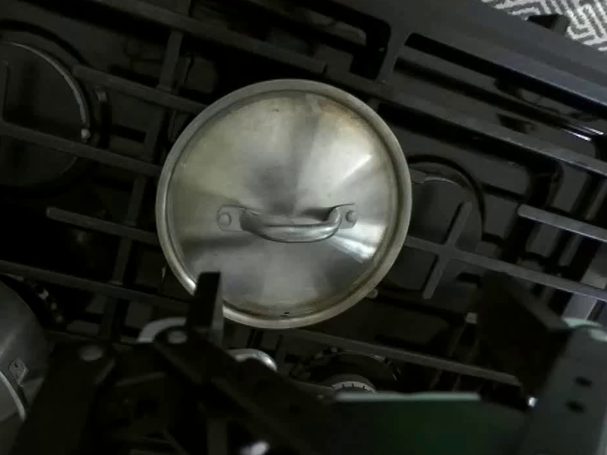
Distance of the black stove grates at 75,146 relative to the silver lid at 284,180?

approx. 14.9 centimetres

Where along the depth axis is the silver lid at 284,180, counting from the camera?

approx. 35.1 centimetres

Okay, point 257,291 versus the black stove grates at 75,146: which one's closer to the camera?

the black stove grates at 75,146

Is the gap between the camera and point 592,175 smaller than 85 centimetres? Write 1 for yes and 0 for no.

1

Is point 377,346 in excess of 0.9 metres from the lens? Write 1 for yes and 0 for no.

0

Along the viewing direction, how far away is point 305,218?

approx. 36.2 centimetres

